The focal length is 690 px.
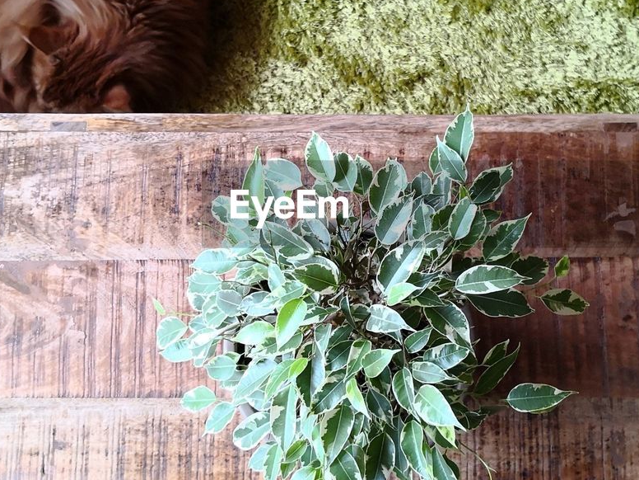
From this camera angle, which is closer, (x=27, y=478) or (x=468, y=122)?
(x=468, y=122)

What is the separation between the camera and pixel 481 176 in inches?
25.3

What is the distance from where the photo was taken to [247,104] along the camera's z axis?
52.5 inches

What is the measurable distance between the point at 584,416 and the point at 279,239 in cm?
50

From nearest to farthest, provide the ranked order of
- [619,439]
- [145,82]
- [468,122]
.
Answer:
1. [468,122]
2. [619,439]
3. [145,82]

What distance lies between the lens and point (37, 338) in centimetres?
92

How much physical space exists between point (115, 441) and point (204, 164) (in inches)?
14.6

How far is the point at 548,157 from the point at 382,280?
436 mm

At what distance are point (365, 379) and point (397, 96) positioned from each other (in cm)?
78

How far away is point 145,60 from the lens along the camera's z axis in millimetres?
1190

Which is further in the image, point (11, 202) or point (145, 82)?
point (145, 82)

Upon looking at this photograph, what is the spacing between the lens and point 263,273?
65 centimetres

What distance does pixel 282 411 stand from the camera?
24.9 inches

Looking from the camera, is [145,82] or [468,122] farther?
[145,82]

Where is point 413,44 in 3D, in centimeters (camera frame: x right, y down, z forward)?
(18, -38, 132)

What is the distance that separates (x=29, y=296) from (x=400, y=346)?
1.79 ft

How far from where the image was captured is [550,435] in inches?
34.0

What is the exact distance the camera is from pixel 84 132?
950mm

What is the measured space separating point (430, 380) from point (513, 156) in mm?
442

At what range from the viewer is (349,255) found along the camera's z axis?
0.67 meters

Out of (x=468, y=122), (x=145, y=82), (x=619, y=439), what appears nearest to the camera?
(x=468, y=122)

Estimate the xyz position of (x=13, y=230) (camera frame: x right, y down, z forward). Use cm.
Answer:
(-40, -1, 94)

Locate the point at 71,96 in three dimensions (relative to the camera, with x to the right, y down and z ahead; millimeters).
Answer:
(-421, -244, 1187)
